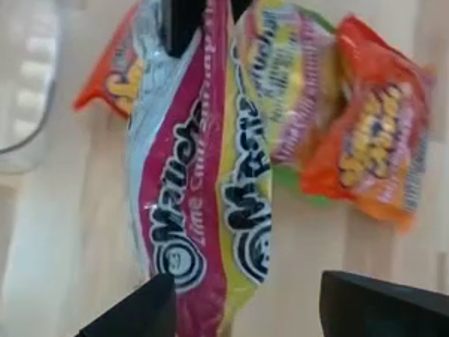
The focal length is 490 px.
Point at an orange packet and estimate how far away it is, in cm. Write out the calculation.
Pixel: (366, 164)
Endpoints: (355, 207), (394, 49)
Size in pixels = sqrt((394 - 355)^2 + (207 - 49)^2) = 163 px
True size: about 12.3 cm
Depth = focal length * true size / size in pixels = 490 * 12.3 / 163 = 37.0 cm
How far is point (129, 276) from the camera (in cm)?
36.6
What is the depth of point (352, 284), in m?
0.095
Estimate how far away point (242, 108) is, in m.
0.155
